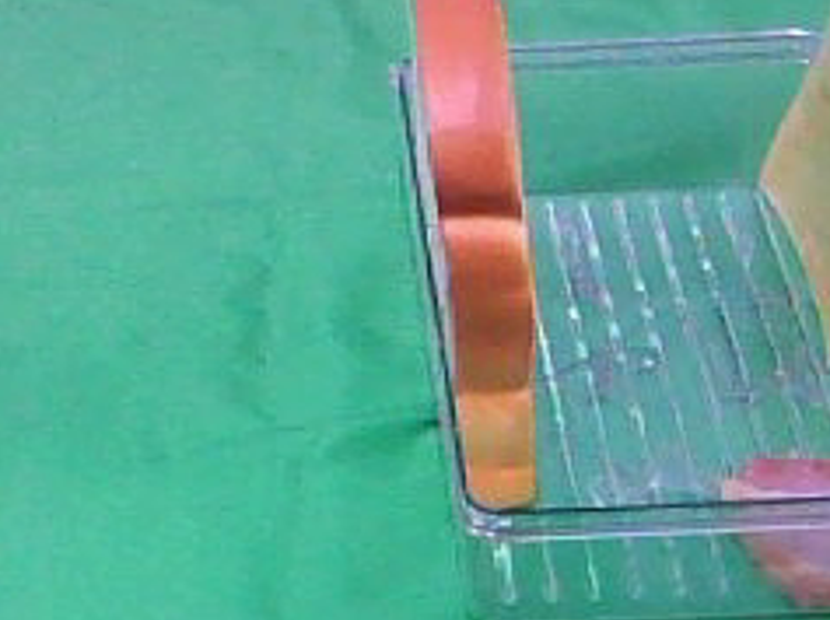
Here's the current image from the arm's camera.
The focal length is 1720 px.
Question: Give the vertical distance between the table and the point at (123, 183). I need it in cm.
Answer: approx. 0 centimetres

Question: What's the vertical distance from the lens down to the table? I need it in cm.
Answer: approx. 36 centimetres

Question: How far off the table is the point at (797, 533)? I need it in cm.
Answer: approx. 4 centimetres

